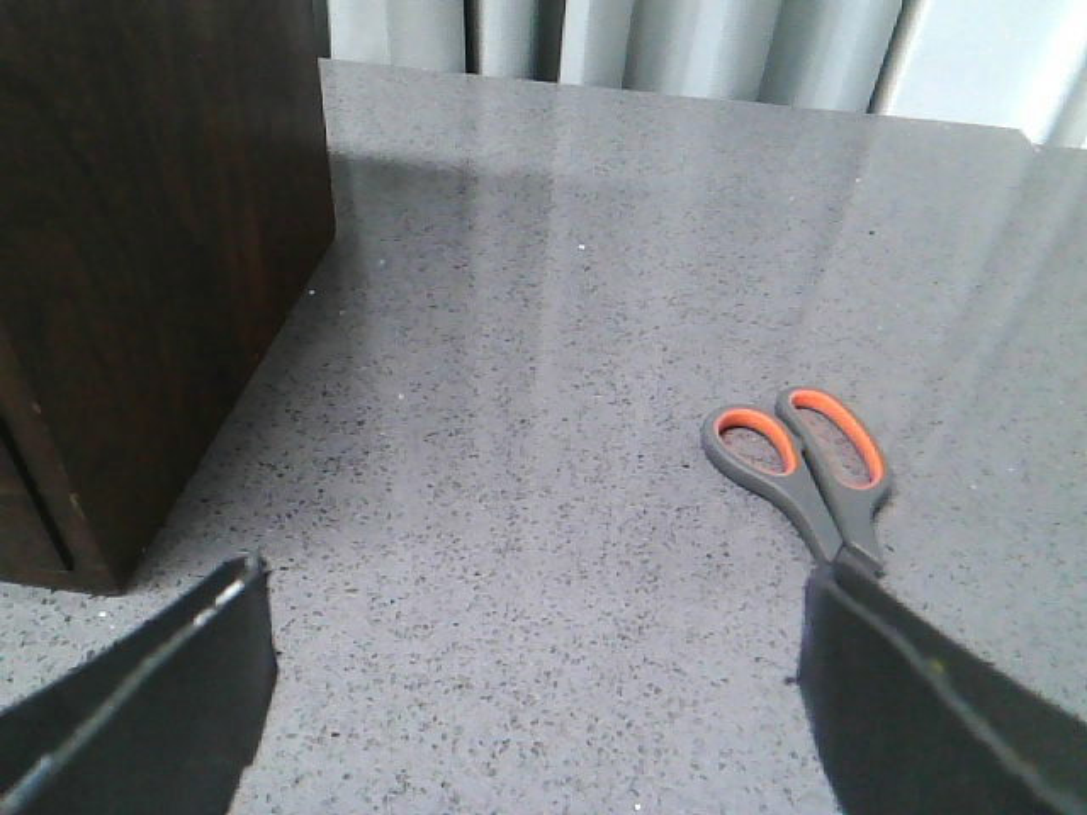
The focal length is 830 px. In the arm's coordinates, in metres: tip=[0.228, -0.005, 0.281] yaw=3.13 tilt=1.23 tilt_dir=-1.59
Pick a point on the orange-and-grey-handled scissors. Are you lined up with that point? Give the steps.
Orange-and-grey-handled scissors: at (833, 510)
Going straight down, the gripper lands: below the picture
Gap right in the picture ≈ 0.123 m
Gap up in the picture ≈ 0.163 m
Picture right, in the arm's axes = (cos(yaw), sin(yaw)) = (cos(3.13), sin(3.13)) = (-1.000, 0.012)
Picture up, in the arm's axes = (-sin(yaw), cos(yaw)) = (-0.012, -1.000)
Move = gap right * picture right + gap up * picture up = 0.123 * (-1.000, 0.012) + 0.163 * (-0.012, -1.000) = (-0.125, -0.162) m
New position = tip + move = (0.228, -0.005) + (-0.125, -0.162) = (0.103, -0.167) m
Distance to move = sqrt((-0.125)^2 + (-0.162)^2) = 0.205 m
Lined up (within 0.02 m)? 0.205 >= 0.02, so no
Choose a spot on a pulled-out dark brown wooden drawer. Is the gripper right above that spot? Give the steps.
Pulled-out dark brown wooden drawer: at (167, 196)
Going straight down, the gripper lands: below the picture
Gap right in the picture ≈ -0.128 m
Gap up in the picture ≈ 0.199 m
Picture right, in the arm's axes = (cos(yaw), sin(yaw)) = (cos(3.13), sin(3.13)) = (-1.000, 0.012)
Picture up, in the arm's axes = (-sin(yaw), cos(yaw)) = (-0.012, -1.000)
Move = gap right * picture right + gap up * picture up = -0.128 * (-1.000, 0.012) + 0.199 * (-0.012, -1.000) = (0.126, -0.201) m
New position = tip + move = (0.228, -0.005) + (0.126, -0.201) = (0.354, -0.206) m
Distance to move = sqrt(0.126^2 + (-0.201)^2) = 0.237 m
Lined up (within 0.02 m)? 0.237 >= 0.02, so no
